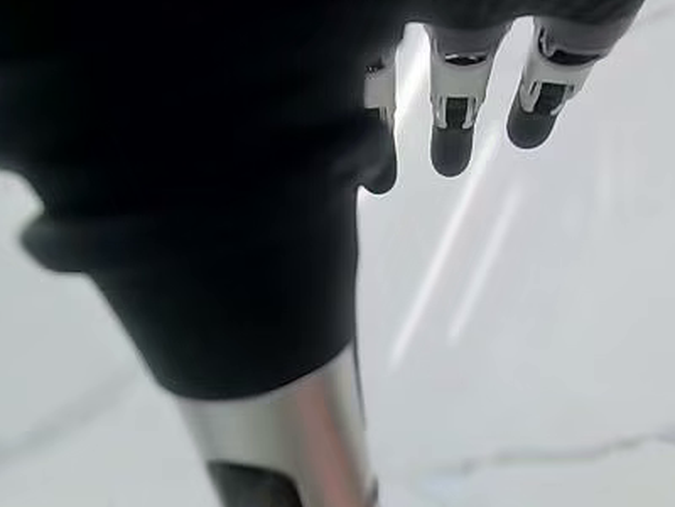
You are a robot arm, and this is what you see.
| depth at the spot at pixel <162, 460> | 60 centimetres. |
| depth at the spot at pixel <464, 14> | 7 centimetres. |
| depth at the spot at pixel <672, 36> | 54 centimetres. |
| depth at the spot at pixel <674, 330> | 45 centimetres. |
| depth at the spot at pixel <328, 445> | 6 centimetres. |
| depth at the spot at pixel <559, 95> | 15 centimetres. |
